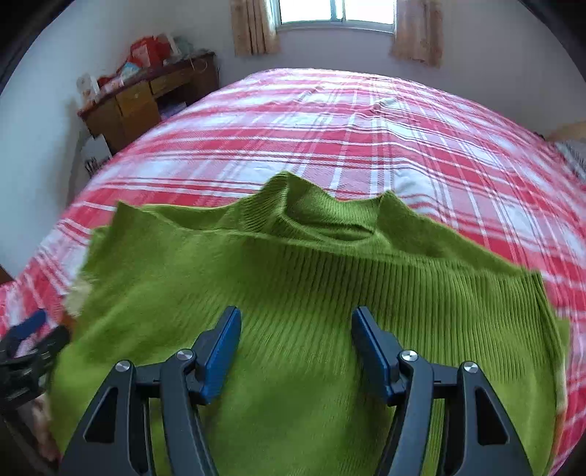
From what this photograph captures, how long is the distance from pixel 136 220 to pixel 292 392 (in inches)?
7.41

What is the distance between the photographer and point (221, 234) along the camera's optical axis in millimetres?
163

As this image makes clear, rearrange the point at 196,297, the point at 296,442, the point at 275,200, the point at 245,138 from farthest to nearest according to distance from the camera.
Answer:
1. the point at 245,138
2. the point at 275,200
3. the point at 196,297
4. the point at 296,442

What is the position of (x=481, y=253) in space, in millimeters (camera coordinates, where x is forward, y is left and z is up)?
(130, -144, -1)

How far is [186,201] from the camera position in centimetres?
21.3

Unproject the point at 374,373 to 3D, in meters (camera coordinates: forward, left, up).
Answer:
(0.078, -0.032, -0.049)

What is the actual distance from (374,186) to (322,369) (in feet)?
0.569

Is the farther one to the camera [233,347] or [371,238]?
[371,238]

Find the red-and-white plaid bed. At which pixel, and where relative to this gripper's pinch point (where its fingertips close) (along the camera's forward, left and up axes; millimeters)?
[329,121], offset (190, -55, 249)

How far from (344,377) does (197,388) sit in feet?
0.240

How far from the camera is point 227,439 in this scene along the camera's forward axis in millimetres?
81

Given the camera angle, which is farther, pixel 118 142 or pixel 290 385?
pixel 118 142

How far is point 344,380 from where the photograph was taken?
0.100 m

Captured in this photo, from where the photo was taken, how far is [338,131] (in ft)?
0.951

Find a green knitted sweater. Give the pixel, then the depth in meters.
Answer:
[311,293], 0.131 meters

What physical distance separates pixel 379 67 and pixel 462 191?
1701mm

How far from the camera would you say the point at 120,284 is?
14.1cm

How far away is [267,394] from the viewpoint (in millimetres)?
97

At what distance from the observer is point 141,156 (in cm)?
30.8
